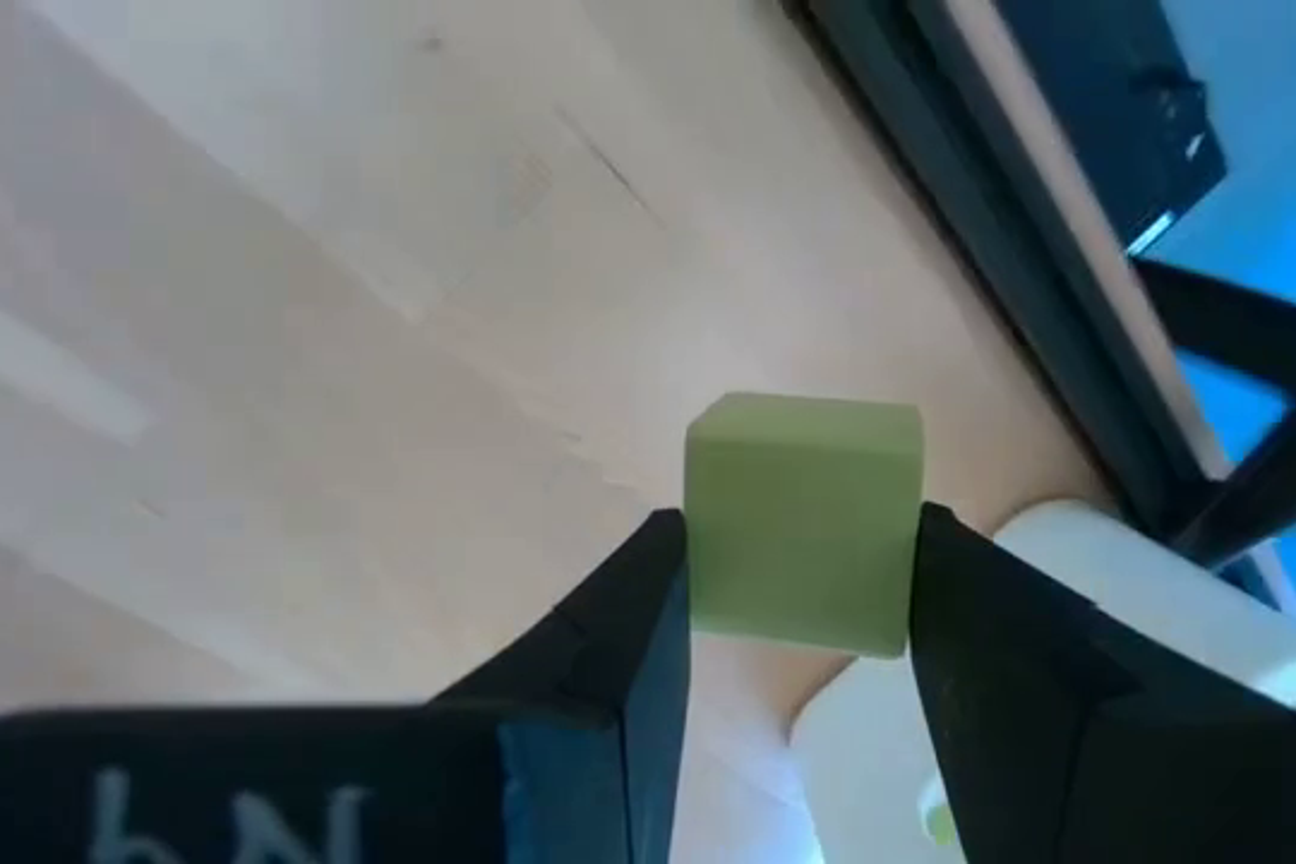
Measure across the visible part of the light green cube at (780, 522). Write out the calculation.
True span ~ 2.9 cm
Edges: (685, 516), (915, 532)
Span in the image = sqrt((915 - 685)**2 + (532 - 516)**2) = 231 px
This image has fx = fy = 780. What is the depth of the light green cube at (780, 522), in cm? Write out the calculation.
Distance from the camera = focal length * true span / span in the image = 780 * 2.9 / 231 = 9.8 cm
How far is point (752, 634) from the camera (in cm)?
10.2
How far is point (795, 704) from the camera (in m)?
0.233
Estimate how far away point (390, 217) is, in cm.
15.1
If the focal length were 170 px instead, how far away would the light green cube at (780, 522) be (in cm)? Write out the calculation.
Distance from the camera = focal length * true span / span in the image = 170 * 2.9 / 231 = 2.1 cm
